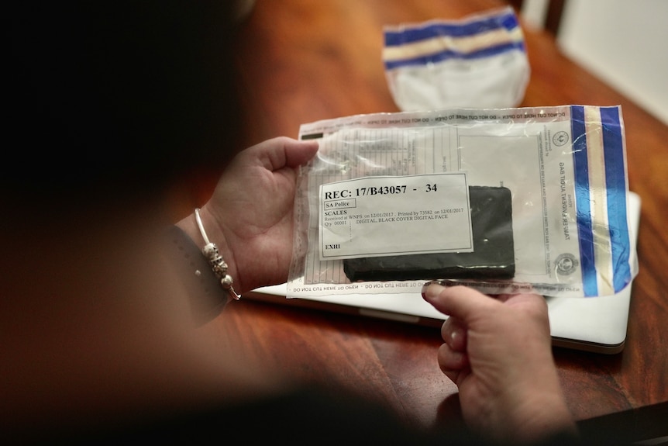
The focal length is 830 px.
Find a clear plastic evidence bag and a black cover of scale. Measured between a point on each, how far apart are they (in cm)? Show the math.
Clear plastic evidence bag: pixel (464, 202), depth ≈ 57.0 cm
Black cover of scale: pixel (455, 264), depth ≈ 56.0 cm
Offset in the image plane ≈ 4.3 cm
Depth offset = 57.0 − 56.0 = 1.0 cm
Straight-line distance = √(offset in the image plane² + depth offset²) = √(4.3² + 1.0²) = 4.4 cm
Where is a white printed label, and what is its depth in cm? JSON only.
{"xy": [394, 216], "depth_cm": 57.3}
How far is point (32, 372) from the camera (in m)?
0.483
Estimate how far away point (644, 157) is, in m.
0.743
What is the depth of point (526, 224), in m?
0.568
